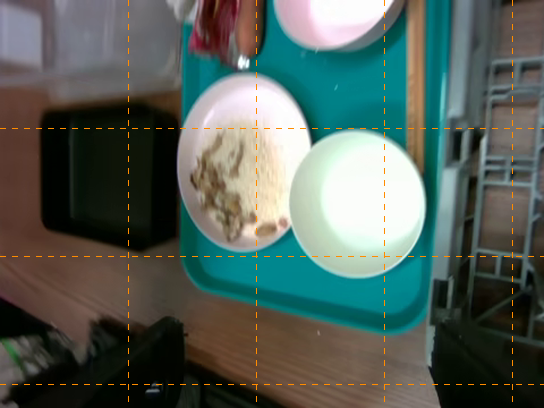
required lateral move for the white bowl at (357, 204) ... Right.
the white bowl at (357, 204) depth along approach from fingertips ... 23.4 centimetres.
